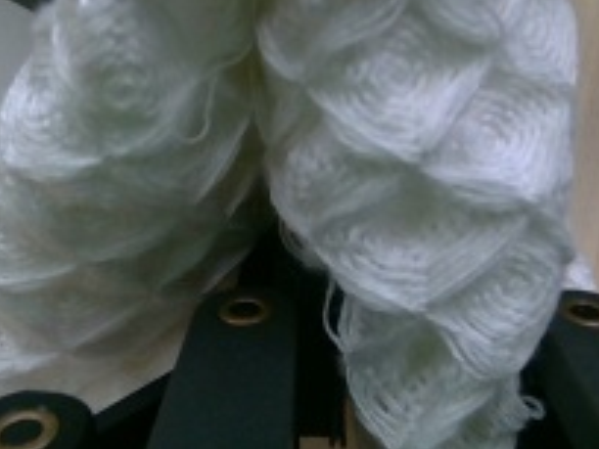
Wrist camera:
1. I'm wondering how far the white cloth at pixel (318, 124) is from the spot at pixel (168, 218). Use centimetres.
2.2
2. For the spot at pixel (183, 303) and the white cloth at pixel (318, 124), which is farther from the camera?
spot at pixel (183, 303)
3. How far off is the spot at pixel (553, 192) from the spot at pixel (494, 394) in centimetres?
2.3
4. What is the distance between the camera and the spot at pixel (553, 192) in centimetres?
6.1
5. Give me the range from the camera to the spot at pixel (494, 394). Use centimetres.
6.9
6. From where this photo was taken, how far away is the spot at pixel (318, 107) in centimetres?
6.0
